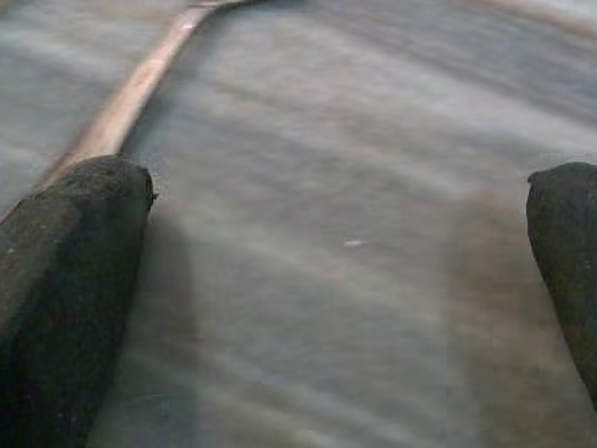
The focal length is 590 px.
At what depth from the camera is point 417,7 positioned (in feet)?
0.46

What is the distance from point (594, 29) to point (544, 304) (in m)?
0.08

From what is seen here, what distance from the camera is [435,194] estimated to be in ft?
0.36

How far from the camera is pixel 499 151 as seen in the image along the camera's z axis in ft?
0.39

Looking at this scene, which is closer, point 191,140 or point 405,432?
point 405,432

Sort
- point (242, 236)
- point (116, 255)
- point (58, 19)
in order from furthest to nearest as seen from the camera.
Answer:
point (58, 19), point (242, 236), point (116, 255)

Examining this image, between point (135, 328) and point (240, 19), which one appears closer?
point (135, 328)

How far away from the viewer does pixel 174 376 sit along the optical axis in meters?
0.09

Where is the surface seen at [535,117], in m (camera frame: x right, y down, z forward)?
(0.052, -0.023, 0.124)

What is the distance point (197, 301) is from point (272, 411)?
0.02 meters

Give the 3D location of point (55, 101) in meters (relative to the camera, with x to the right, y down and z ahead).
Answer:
(-0.049, -0.025, 0.115)

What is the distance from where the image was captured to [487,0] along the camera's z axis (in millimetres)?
145

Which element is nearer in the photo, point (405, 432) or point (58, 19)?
point (405, 432)

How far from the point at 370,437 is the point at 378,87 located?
0.236 ft

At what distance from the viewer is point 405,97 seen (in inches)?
4.89

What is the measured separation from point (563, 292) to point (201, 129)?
72 mm

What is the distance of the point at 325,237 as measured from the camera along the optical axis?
0.10m

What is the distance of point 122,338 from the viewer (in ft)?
0.30

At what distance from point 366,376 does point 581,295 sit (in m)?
0.03

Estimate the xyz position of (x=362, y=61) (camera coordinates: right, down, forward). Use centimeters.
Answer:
(1.4, -3.7, 12.9)

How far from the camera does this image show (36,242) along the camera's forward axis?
0.07 meters

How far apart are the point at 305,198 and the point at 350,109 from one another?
0.03 metres

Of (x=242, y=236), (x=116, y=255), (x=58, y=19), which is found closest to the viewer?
(x=116, y=255)
